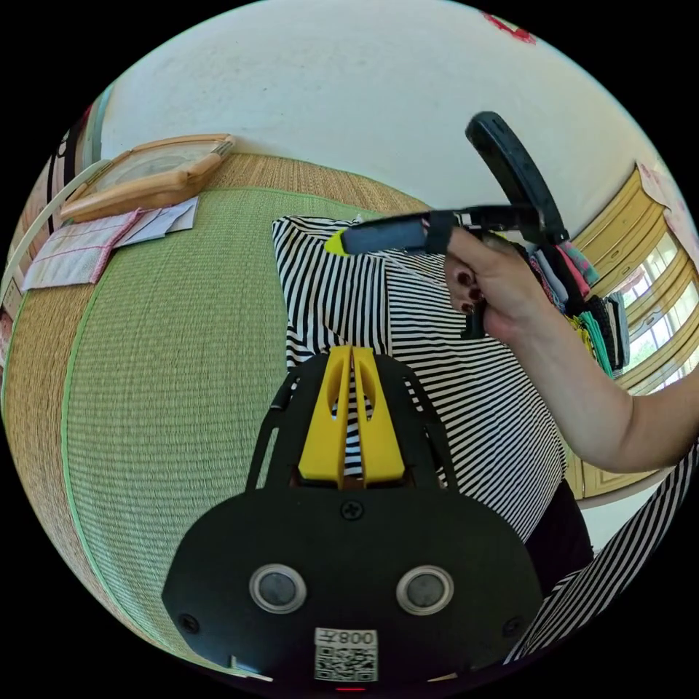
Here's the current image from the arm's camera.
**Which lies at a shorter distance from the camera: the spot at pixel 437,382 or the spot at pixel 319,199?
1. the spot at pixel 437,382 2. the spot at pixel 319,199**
1

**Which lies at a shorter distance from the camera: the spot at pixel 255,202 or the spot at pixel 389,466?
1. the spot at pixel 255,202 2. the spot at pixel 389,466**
2

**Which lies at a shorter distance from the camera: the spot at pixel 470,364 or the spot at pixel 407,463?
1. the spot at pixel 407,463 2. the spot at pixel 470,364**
1

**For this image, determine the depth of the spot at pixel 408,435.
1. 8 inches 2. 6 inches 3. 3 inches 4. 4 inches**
3

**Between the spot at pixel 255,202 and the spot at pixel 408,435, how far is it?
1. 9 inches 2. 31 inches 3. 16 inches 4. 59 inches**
3

